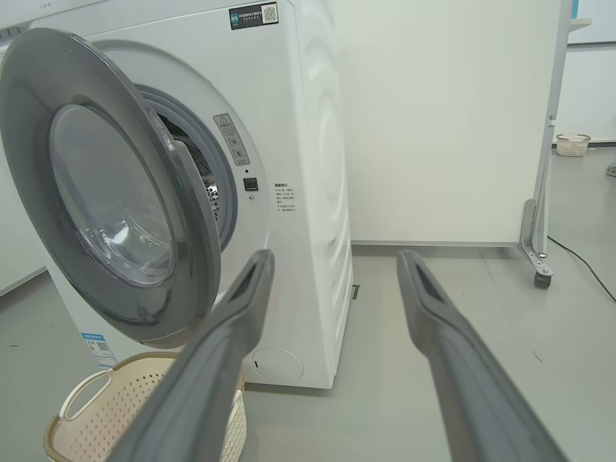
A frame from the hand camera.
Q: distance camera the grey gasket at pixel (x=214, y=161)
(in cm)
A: 52.7
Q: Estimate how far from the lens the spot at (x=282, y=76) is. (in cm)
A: 44.1
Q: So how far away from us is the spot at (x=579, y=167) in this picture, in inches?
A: 86.0
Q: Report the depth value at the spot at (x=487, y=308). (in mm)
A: 867
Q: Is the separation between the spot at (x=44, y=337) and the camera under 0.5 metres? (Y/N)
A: N.
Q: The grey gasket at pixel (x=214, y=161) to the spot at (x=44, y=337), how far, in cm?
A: 97.9
